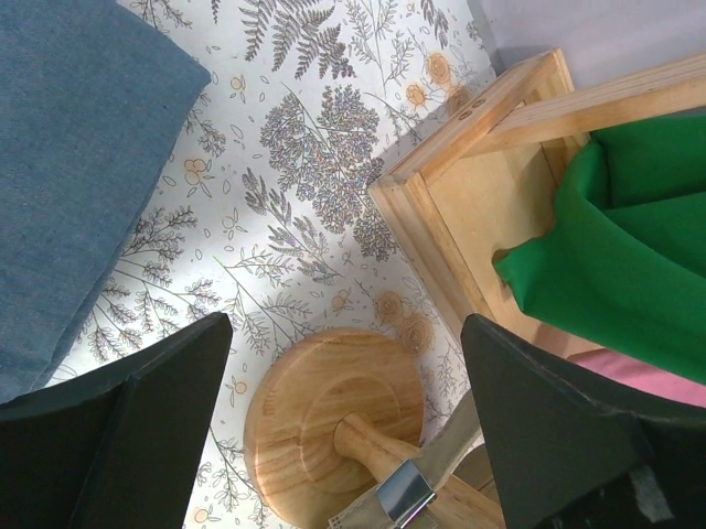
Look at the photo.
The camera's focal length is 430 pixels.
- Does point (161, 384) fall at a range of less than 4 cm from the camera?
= No
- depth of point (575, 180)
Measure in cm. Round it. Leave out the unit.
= 41
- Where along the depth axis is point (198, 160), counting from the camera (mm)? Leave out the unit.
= 277
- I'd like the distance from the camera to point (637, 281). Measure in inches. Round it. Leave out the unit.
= 13
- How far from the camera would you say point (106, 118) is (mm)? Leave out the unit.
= 224
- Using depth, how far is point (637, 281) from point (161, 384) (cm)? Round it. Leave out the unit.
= 37
